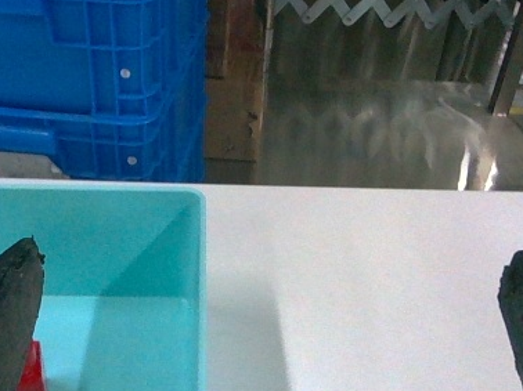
(1) Check whether the blue box seen at (x=144, y=246) lies right of the TCP.
A: No
B: Yes
Solution: A
(2) What forward advance puts the fingertips level with the blue box seen at (x=144, y=246)?
A: 23.7 cm
B: 36.2 cm
Solution: A
